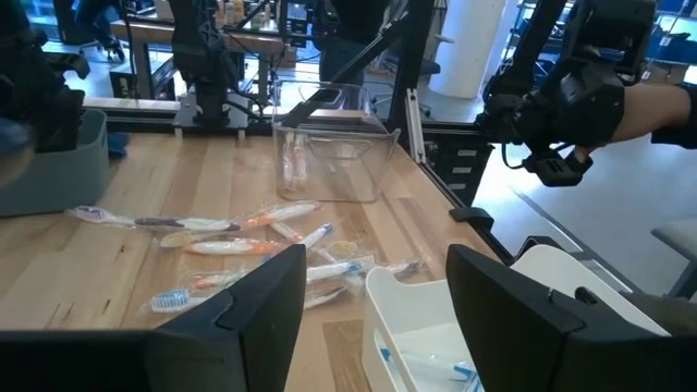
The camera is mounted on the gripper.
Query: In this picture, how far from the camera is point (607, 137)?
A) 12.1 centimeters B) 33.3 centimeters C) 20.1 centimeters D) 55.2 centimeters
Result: B
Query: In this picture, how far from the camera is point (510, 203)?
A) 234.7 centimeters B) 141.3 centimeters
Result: A
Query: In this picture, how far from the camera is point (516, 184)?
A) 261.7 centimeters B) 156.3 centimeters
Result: A
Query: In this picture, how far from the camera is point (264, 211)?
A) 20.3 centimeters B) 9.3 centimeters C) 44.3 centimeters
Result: C
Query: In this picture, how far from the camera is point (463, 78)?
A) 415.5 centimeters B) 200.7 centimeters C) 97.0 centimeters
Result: A
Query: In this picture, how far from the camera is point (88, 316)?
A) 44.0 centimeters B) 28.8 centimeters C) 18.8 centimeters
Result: B
